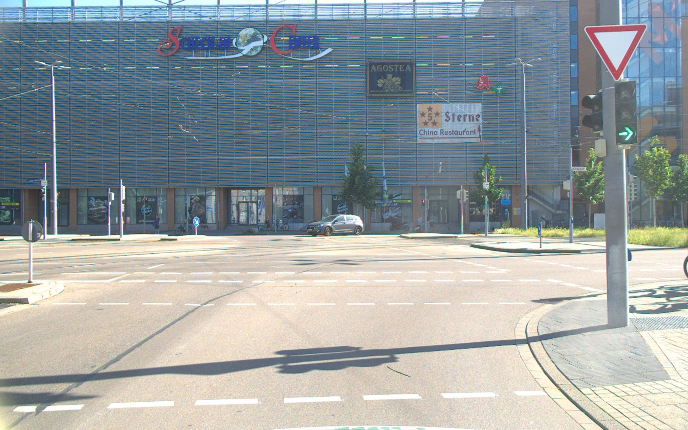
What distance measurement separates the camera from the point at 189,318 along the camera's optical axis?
8.46 meters

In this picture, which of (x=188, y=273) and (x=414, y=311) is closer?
(x=414, y=311)

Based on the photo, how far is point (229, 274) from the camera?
1414 cm

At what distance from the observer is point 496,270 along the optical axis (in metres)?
15.7

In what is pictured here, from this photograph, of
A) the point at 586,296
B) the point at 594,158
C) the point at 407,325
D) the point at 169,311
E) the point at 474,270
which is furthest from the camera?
the point at 594,158

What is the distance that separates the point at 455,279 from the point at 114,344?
852 centimetres

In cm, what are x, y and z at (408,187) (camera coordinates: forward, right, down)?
(6304, 642, -244)

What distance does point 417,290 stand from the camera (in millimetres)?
11712

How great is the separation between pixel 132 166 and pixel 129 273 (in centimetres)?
5215

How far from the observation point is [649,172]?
44040mm

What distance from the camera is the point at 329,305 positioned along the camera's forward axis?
971cm

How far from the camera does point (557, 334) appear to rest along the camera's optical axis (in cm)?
761

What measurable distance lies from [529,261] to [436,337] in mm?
11794

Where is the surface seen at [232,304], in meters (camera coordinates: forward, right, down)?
(9.82, -1.99, 1.50)

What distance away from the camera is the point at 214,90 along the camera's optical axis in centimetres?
6268

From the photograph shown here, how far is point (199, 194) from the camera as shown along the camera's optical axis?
6341 cm

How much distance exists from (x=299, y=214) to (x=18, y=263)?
4547cm

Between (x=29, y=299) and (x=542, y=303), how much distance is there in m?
8.74

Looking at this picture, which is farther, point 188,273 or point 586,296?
point 188,273

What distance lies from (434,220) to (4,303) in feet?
168

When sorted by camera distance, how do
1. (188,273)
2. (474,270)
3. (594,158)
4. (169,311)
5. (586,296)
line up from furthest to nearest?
(594,158), (474,270), (188,273), (586,296), (169,311)

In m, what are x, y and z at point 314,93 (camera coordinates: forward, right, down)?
(62.58, -3.84, -12.15)

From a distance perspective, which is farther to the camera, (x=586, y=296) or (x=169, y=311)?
(x=586, y=296)
